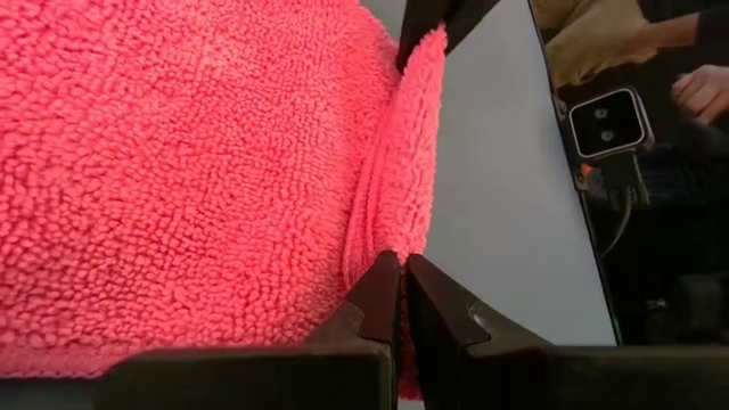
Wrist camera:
Q1. How much farther than the surface at (451, 326) is the surface at (194, 321) from the camera?
A1. 2.8 cm

